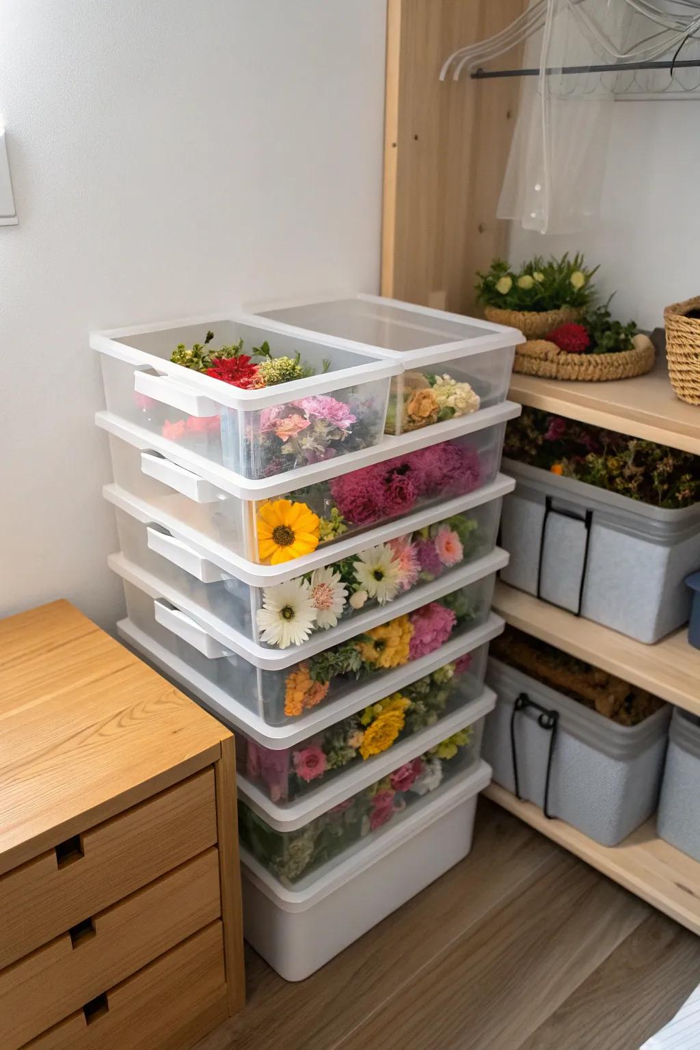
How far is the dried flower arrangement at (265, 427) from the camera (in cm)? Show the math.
Opposite edges: (169, 359), (383, 392)
Real size ~ 26.5 cm
Size in the image = sqrt((383 - 169)**2 + (392 - 359)**2) = 217 px
Focal length ~ 860 px
Depth = focal length * real size / size in the image = 860 * 26.5 / 217 = 105.0 cm
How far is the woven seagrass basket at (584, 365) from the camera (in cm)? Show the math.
Opposite edges: (514, 365), (656, 356)
Real size ~ 22.8 cm
Size in the image = sqrt((656 - 514)**2 + (365 - 356)**2) = 142 px
Depth = focal length * real size / size in the image = 860 * 22.8 / 142 = 138.1 cm
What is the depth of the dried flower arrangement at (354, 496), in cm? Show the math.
Opposite edges: (256, 537), (480, 464)
Real size ~ 30.9 cm
Size in the image = sqrt((480 - 256)**2 + (537 - 464)**2) = 236 px
Depth = focal length * real size / size in the image = 860 * 30.9 / 236 = 112.6 cm
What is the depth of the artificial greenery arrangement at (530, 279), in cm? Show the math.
Opposite edges: (475, 289), (594, 277)
Real size ~ 20.9 cm
Size in the image = sqrt((594 - 475)**2 + (289 - 277)**2) = 120 px
Depth = focal length * real size / size in the image = 860 * 20.9 / 120 = 149.8 cm
